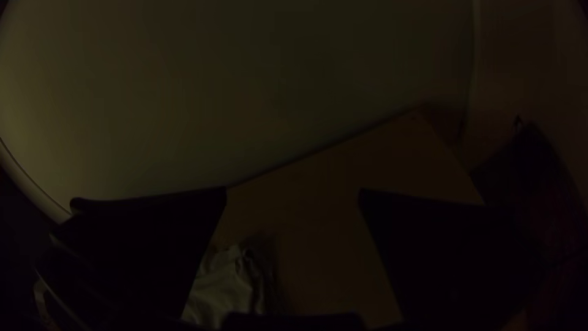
Seen from the camera, point (x=354, y=181) lies at a depth of 38.3 centimeters.
Of point (x=423, y=102) and point (x=468, y=125), the one farther from the camera is point (x=468, y=125).
Taking depth into account, point (x=423, y=102) and point (x=354, y=181) are 29.4 centimeters apart.
Measured point to point, point (x=345, y=112) and point (x=468, y=125) are 53.3 centimeters apart.
A straight line from point (x=338, y=123) to point (x=188, y=165) would be 36.8 centimeters long.
The camera sees point (x=338, y=123) at a depth of 45.5 centimeters.
